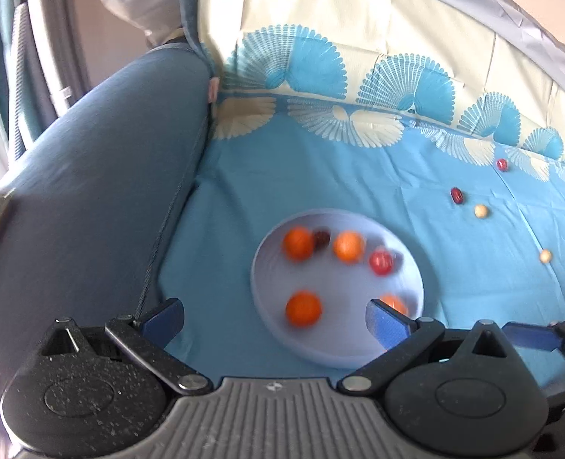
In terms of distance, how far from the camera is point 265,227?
359 millimetres

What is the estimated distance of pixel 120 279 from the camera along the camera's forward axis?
0.204 meters

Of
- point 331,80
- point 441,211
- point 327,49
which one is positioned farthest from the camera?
point 331,80

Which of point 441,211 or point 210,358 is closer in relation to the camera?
point 210,358

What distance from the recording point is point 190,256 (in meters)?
0.315

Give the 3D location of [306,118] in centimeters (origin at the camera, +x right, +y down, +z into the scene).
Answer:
(5.3, -23.8, 56.3)

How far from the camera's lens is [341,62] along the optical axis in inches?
19.95

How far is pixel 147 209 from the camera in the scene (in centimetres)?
26.7

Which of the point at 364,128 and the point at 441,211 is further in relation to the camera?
the point at 364,128

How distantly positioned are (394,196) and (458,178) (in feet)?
0.610

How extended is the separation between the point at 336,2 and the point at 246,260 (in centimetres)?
53.4

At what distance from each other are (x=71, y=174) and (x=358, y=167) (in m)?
0.425

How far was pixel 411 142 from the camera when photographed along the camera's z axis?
0.537 metres

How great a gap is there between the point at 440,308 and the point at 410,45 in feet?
1.780

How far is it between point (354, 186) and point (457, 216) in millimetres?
190

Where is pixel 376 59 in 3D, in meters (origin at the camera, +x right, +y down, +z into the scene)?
(0.206, -0.369, 0.500)

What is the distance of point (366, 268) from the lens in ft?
1.062

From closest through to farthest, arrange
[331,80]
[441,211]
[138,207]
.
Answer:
[138,207] < [441,211] < [331,80]

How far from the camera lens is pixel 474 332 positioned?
0.253ft

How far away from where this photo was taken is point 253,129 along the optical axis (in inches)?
20.72

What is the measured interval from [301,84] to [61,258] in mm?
543

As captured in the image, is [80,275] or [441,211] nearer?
[80,275]

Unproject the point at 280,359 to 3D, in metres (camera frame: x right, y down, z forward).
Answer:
(-0.001, 0.124, 0.247)
